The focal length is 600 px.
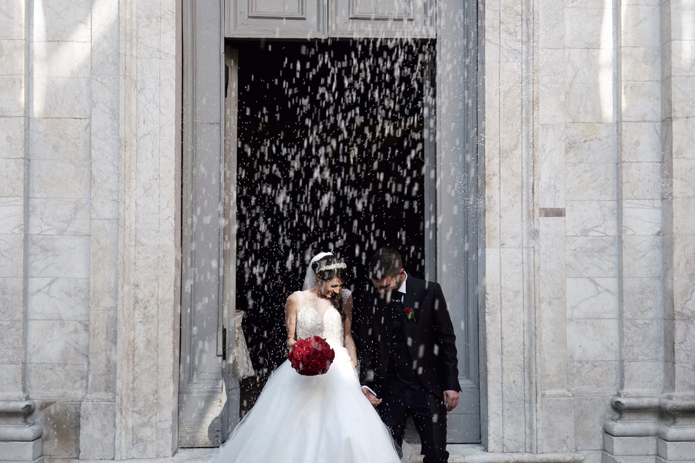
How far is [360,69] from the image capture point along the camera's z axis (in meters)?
8.13

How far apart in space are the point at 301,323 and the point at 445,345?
1.26 metres

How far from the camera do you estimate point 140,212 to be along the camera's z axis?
521cm

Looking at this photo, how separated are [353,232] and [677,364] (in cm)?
693

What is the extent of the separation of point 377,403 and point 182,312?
6.71 ft

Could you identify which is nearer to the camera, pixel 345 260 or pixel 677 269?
pixel 677 269

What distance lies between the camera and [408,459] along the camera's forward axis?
487 centimetres

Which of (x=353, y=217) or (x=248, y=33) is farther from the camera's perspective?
(x=353, y=217)

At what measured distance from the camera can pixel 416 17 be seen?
5736 mm

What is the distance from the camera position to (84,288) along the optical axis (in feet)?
17.3

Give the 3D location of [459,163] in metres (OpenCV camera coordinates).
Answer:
(1.04, -0.64, 5.65)

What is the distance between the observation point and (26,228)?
5.25 metres

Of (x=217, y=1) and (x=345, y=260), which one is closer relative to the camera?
(x=217, y=1)

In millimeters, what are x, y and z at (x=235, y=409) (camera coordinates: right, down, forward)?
(-1004, 1603, 5434)

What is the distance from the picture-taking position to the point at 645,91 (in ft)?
17.6

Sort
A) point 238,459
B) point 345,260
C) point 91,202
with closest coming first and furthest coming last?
point 238,459
point 91,202
point 345,260

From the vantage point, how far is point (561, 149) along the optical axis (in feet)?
17.4

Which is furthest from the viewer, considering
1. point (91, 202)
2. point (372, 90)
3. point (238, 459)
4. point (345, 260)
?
point (345, 260)

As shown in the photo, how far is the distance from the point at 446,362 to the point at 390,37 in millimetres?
3092

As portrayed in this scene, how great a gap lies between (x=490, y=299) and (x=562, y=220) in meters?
0.94

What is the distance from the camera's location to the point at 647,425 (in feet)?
16.9

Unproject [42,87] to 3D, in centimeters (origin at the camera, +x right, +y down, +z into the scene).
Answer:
(-268, -126, 530)

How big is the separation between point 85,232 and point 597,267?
451 cm
